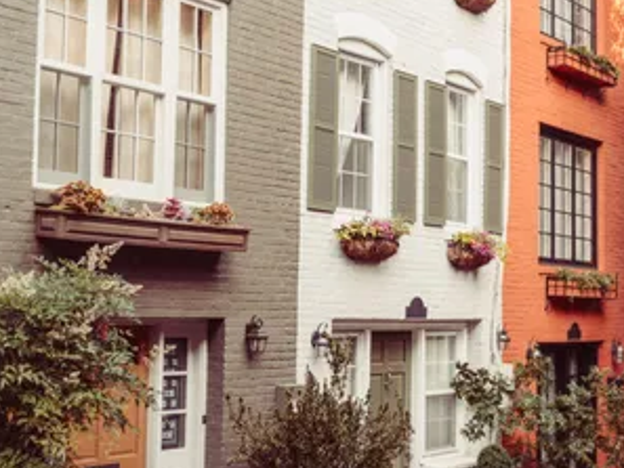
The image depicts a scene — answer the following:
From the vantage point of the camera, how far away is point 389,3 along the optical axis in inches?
491

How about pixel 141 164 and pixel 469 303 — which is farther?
pixel 469 303

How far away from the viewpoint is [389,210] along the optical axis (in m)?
12.3

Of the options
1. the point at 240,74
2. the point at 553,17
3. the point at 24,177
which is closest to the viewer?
the point at 24,177

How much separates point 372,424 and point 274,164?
2.75 m

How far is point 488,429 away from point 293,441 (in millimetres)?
4661

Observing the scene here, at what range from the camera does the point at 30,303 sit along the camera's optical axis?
723 centimetres

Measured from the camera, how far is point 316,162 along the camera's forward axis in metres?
11.3

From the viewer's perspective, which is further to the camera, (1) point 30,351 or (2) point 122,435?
(2) point 122,435

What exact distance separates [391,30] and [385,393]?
13.8ft

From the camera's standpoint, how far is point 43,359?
7258mm

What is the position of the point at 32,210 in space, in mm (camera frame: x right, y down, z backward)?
(-2207, -182, -8599)

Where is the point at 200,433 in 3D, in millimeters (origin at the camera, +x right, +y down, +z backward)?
(-1056, 1894, -10305)

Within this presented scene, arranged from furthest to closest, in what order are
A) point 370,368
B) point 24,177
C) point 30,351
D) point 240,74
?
point 370,368 → point 240,74 → point 24,177 → point 30,351

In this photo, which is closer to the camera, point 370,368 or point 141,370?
point 141,370

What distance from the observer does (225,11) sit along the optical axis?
10.4 meters

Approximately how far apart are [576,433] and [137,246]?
6771 millimetres

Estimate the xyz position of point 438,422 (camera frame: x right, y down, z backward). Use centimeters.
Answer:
(156, 234, -1342)

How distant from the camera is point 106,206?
8.77m

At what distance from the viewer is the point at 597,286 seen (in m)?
15.6

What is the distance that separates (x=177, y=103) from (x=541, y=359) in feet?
20.9

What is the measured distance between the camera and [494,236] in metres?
14.0

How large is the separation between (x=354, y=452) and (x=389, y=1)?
5.46 metres
